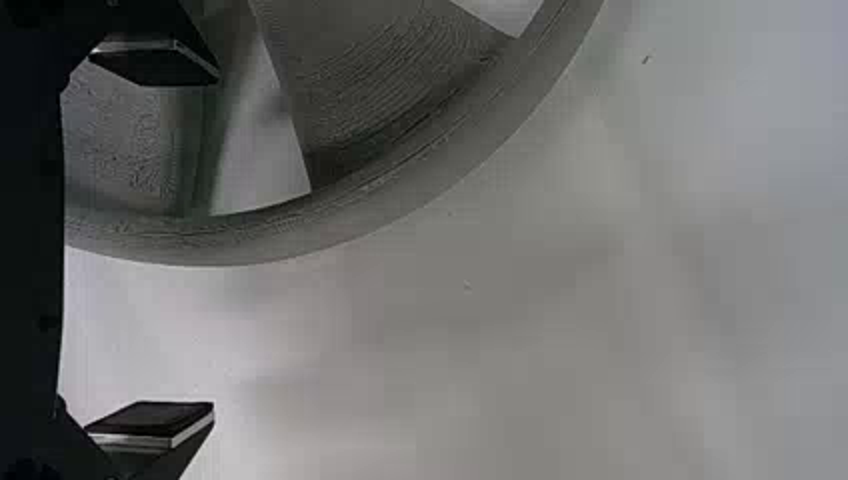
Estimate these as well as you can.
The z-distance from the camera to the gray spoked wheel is 5.9 inches.
